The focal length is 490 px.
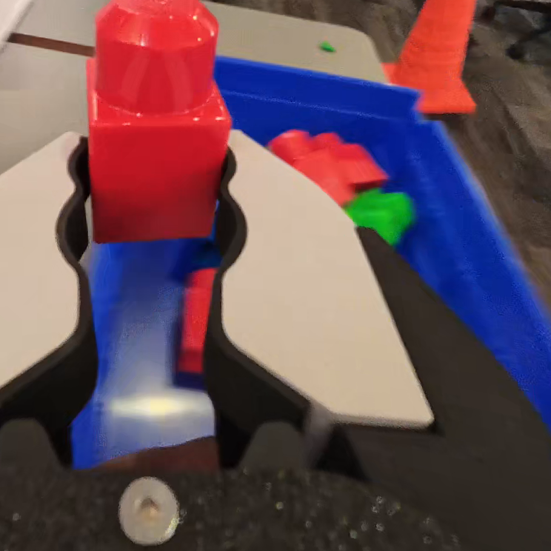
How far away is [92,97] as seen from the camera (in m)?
0.096

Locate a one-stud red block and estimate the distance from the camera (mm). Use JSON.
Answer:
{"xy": [155, 133], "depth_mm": 97}

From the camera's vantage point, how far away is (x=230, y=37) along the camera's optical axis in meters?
0.540

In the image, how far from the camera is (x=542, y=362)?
274 millimetres

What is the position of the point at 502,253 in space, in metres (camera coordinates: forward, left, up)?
(0.299, -0.114, 0.018)

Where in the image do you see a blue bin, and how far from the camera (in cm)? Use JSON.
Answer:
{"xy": [486, 253], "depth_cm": 30.8}

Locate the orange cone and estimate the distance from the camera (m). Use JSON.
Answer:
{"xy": [445, 26], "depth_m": 1.697}

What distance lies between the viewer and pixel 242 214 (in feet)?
0.317

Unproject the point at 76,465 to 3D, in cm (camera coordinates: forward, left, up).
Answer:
(19.8, 8.0, -7.3)

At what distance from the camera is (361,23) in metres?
2.297

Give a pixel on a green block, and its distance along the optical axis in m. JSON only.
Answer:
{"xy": [382, 211], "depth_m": 0.327}

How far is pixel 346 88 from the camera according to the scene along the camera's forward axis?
363 millimetres

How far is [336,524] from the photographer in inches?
2.26

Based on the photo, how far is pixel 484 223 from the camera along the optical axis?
1.020ft
